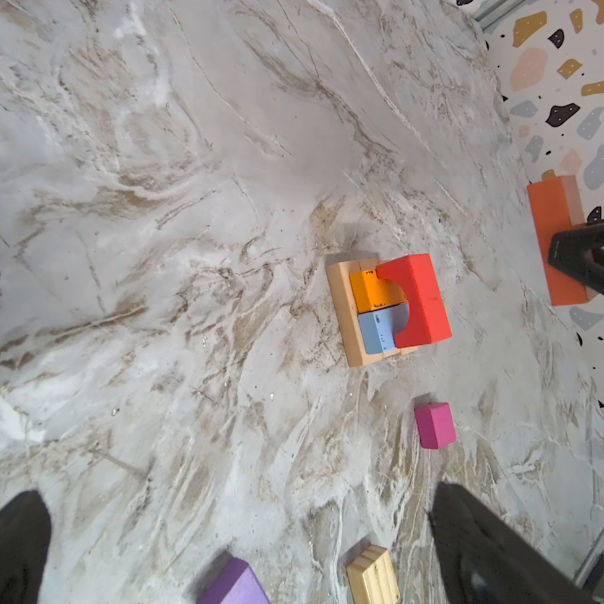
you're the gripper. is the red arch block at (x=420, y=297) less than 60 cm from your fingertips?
yes
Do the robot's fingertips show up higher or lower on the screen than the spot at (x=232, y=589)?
higher
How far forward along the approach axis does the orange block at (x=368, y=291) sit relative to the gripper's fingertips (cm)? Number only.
21.3
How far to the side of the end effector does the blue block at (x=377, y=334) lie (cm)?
10.0 right
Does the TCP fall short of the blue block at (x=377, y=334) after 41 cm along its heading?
no
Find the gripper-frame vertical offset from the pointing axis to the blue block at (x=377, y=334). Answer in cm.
8.7 down
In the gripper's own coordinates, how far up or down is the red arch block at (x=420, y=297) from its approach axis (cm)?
5.7 down
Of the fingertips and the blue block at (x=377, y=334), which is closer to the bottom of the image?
the fingertips
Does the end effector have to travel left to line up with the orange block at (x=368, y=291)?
no
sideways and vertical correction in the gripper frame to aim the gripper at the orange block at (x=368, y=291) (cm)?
9.5 right / 6.3 down
